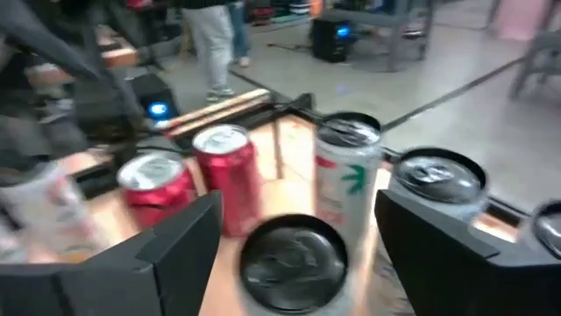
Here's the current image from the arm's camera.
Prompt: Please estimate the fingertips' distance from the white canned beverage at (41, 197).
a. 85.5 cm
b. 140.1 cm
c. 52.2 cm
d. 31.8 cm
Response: d.

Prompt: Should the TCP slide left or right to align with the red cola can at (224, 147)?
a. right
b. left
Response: b.

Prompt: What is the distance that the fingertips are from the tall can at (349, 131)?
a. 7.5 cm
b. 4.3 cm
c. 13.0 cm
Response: c.

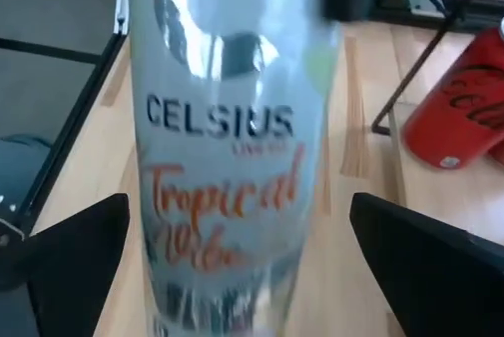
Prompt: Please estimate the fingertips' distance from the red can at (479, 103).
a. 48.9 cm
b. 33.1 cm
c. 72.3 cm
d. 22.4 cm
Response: d.

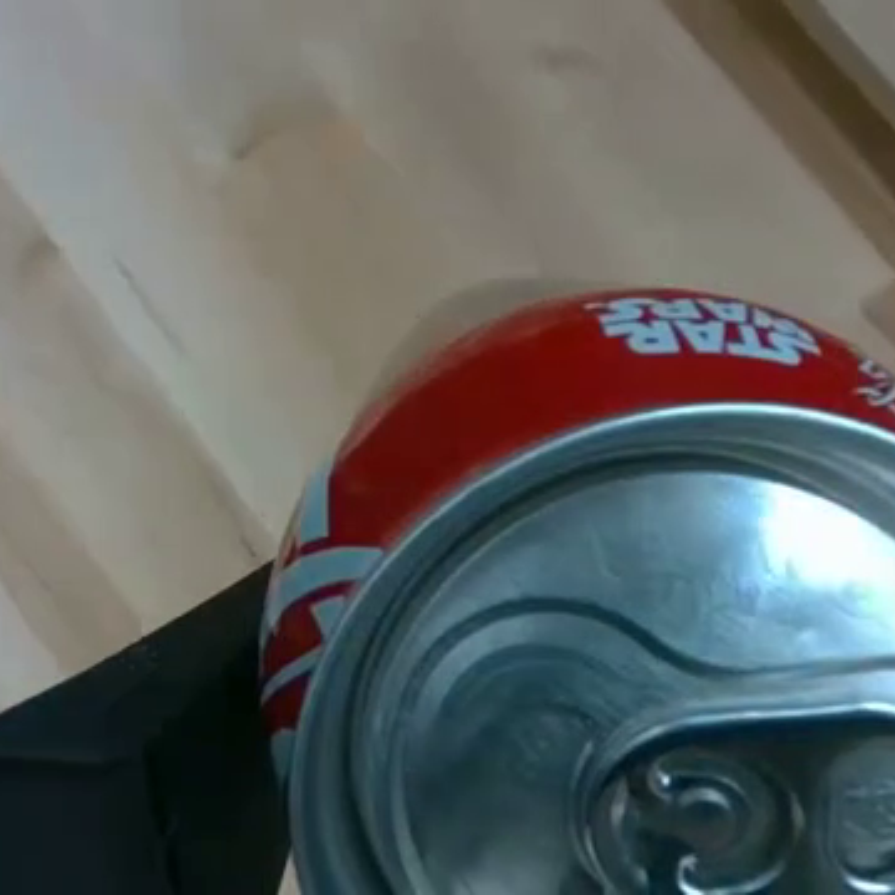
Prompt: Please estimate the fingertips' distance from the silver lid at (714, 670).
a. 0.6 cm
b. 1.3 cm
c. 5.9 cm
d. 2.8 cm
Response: c.

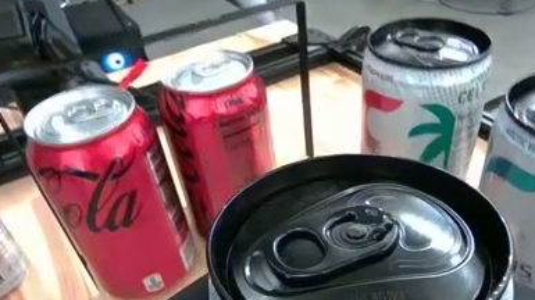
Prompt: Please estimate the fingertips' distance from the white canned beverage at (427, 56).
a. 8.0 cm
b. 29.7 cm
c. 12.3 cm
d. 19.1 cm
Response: c.

